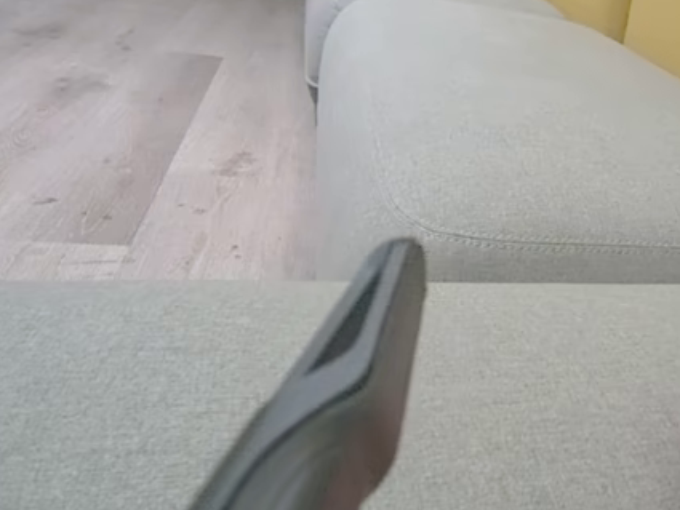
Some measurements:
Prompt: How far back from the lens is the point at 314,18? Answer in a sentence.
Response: Its depth is about 1.89 m.

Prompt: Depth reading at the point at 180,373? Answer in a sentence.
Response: That's 0.34 m.

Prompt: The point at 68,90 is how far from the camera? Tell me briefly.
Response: Maybe 1.91 m.

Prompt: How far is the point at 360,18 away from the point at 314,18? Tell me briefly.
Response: Straight line: 0.59 m.

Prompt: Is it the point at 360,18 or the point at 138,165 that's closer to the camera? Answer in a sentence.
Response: That's the point at 360,18.

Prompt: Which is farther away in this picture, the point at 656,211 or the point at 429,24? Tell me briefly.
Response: The point at 429,24.

